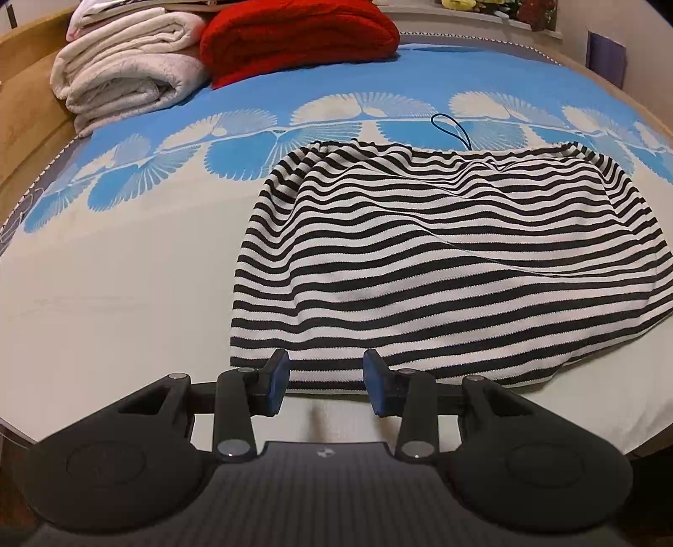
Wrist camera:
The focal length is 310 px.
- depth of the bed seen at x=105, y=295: 30.6 centimetres
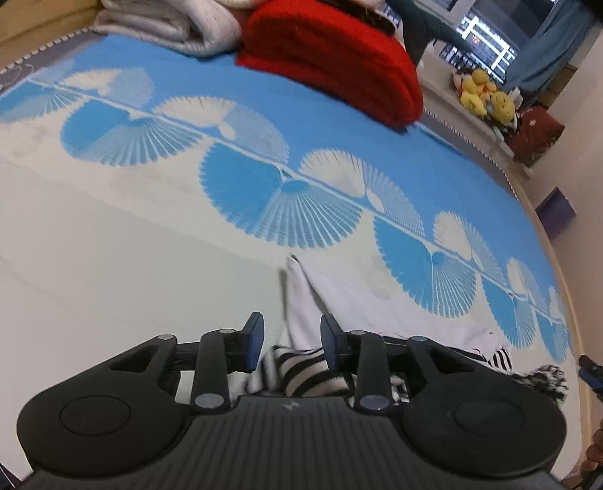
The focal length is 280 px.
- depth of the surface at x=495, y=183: 95.2 centimetres
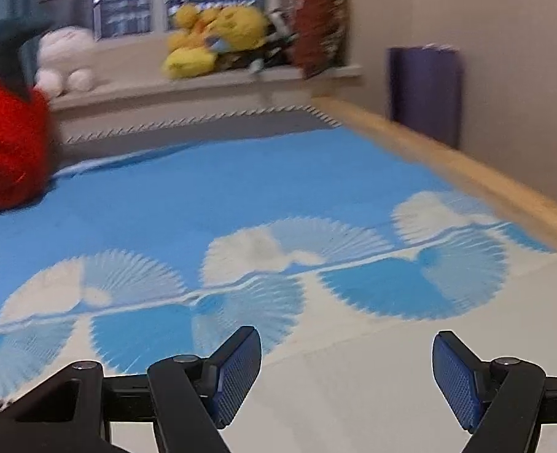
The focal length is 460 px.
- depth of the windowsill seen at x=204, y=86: 138.5 centimetres
